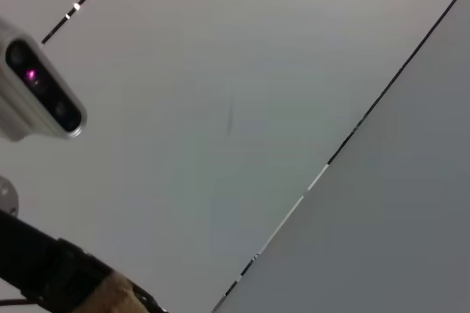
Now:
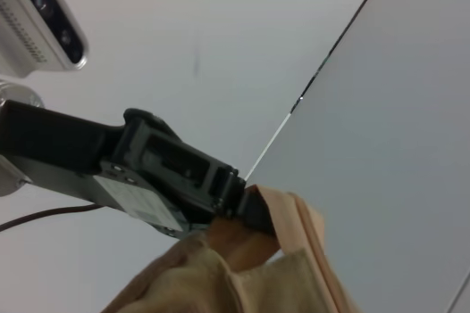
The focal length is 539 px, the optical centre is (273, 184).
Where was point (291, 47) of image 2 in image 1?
[329, 114]
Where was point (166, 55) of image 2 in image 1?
[205, 116]
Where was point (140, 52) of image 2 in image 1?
[180, 111]
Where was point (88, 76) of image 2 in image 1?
[127, 132]
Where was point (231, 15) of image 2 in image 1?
[272, 81]
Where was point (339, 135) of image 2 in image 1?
[370, 206]
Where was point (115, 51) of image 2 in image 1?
[156, 110]
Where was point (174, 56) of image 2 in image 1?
[212, 117]
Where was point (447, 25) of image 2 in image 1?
out of view
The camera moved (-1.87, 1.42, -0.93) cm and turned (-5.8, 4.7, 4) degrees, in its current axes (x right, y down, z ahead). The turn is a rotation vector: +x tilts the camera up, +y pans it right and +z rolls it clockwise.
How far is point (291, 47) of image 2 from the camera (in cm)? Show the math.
In image 1: (329, 114)
Lens distortion: small
Corrected for the turn = (329, 114) rotated by (5.8, -4.7, -4) degrees = (278, 56)
Parallax in x = 278 − 291 = -13 px
Pixels from centre = 278 − 273 = 5 px
Depth = (focal length × move right − pixels from centre × move ahead) ÷ parallax = (539 × (-1.87) − 5 × (-0.93)) ÷ (-13) = (-1007.93 − (-4.65)) ÷ (-13) = -1003.28 ÷ (-13) = 77.2 cm
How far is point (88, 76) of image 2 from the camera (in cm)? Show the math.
In image 1: (127, 132)
Lens distortion: small
Corrected for the turn = (127, 132) rotated by (5.8, -4.7, -4) degrees = (70, 86)
Parallax in x = 70 − 88 = -18 px
Pixels from centre = 70 − 273 = -203 px
Depth = (focal length × move right − pixels from centre × move ahead) ÷ parallax = (539 × (-1.87) − (-203) × (-0.93)) ÷ (-18) = (-1007.93 − 188.79) ÷ (-18) = -1196.72 ÷ (-18) = 66.5 cm
